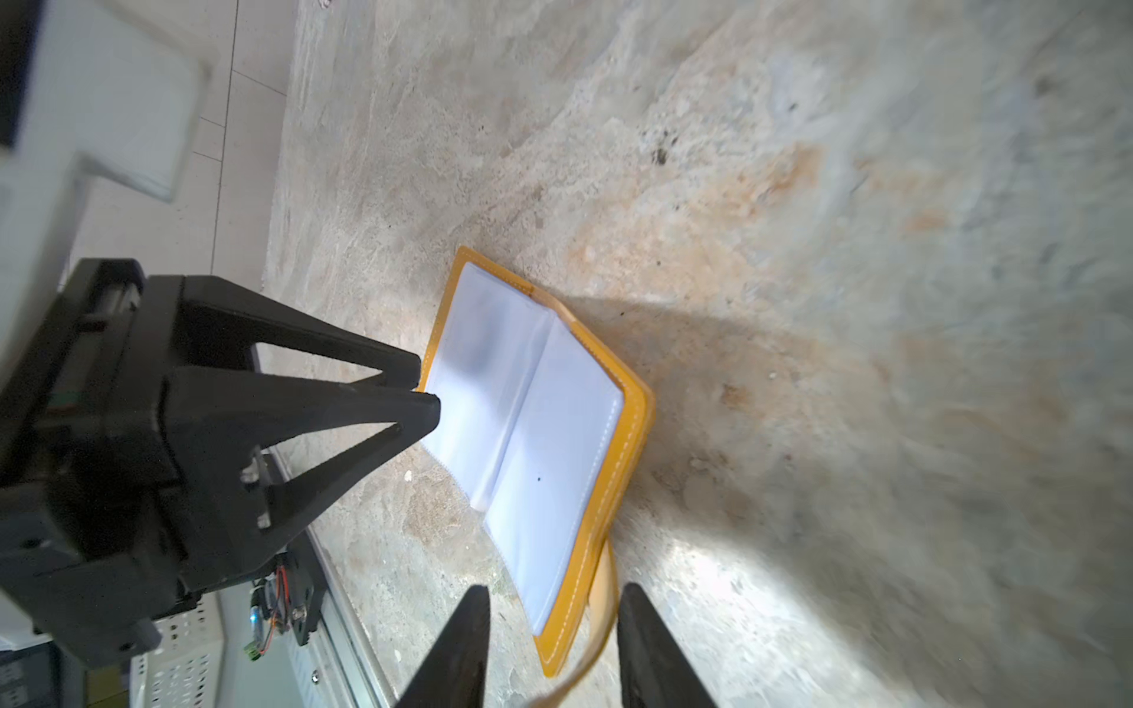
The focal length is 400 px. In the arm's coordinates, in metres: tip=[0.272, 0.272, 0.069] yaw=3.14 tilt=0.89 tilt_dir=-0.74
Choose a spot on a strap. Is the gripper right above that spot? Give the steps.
Strap: at (603, 595)
Spot straight below the gripper: (666, 542)
Offset right in the picture ≈ -0.022 m
Offset up in the picture ≈ -0.020 m
Picture right, in the arm's axes = (cos(yaw), sin(yaw)) = (cos(3.14), sin(3.14)) = (-1.000, 0.002)
Picture up, in the arm's axes = (-sin(yaw), cos(yaw)) = (-0.002, -1.000)
Move = offset right · picture right + offset up · picture up = -0.022 · (-1.000, 0.002) + (-0.020) · (-0.002, -1.000) = (0.022, 0.020) m
New position = tip + move = (0.272, 0.272) + (0.022, 0.020) = (0.294, 0.292) m
Length of the move = √(0.022² + 0.020²) = 0.030 m
Lined up (within 0.02 m)? 0.030 ≥ 0.02, so no
